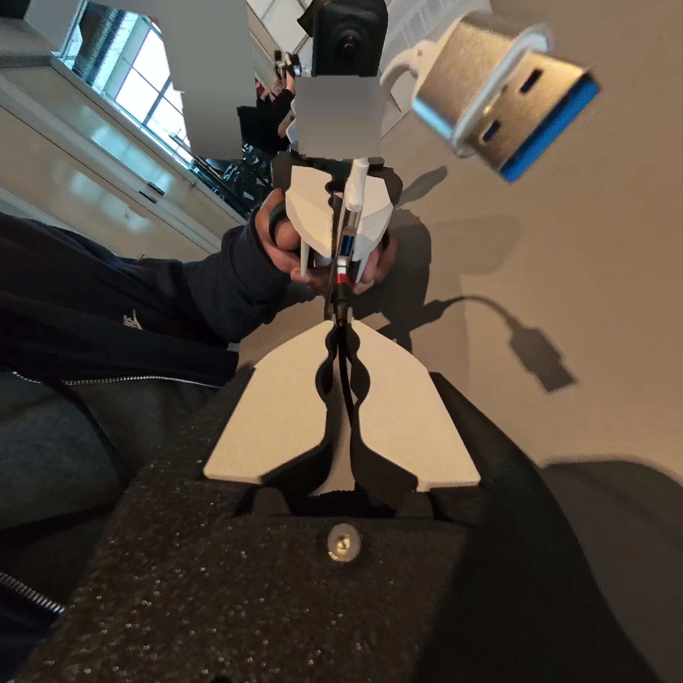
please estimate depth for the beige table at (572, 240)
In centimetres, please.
16.2 cm
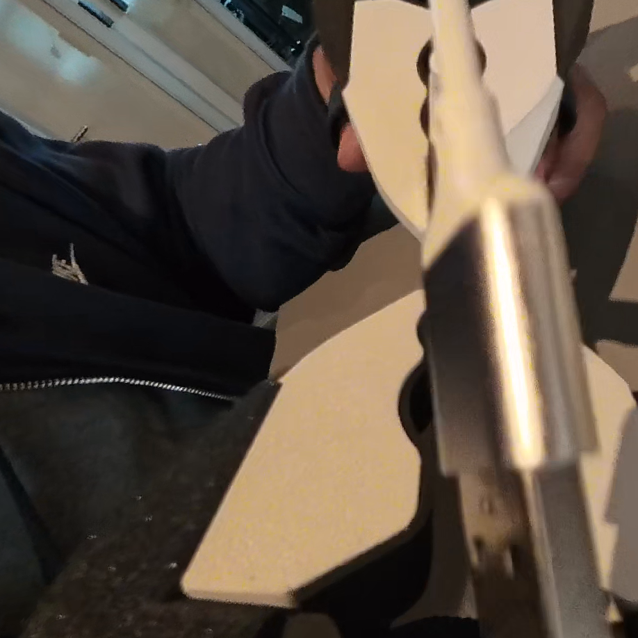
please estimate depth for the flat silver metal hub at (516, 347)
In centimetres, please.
5.0 cm
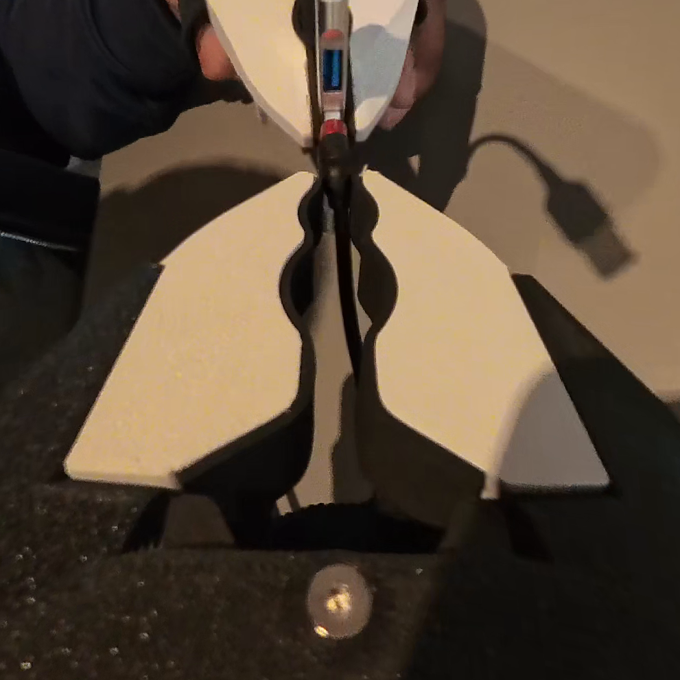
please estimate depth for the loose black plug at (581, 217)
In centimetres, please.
17.9 cm
